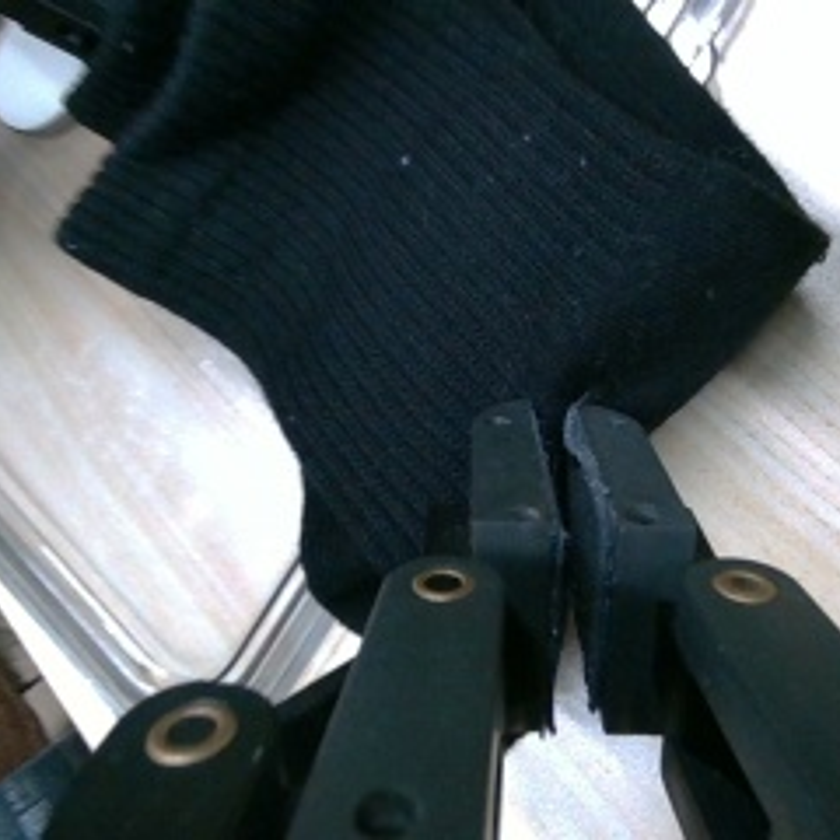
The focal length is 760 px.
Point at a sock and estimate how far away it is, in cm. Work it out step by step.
Position in the image: (439, 194)
Edges: (234, 350), (660, 43)
Size in pixels = sqrt((660 - 234)^2 + (350 - 43)^2) = 525 px
True size ≈ 7.5 cm
Depth = focal length * true size / size in pixels = 760 * 7.5 / 525 = 10.9 cm
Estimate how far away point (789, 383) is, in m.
0.121
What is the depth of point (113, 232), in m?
0.113
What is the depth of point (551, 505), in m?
0.075
